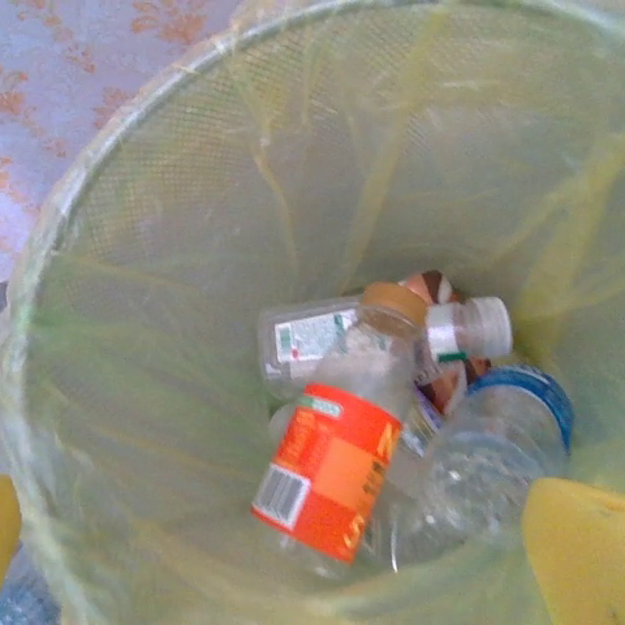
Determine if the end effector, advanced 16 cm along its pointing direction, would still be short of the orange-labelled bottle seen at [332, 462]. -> Nope.
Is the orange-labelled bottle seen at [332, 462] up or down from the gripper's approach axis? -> Down.
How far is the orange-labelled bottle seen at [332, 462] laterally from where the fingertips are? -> Right 3.1 cm.
